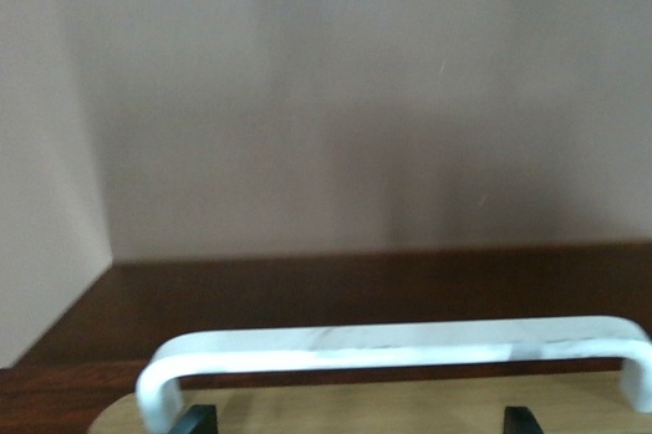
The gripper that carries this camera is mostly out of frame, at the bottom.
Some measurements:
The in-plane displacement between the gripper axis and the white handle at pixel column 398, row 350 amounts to 13mm to the right and 34mm up.
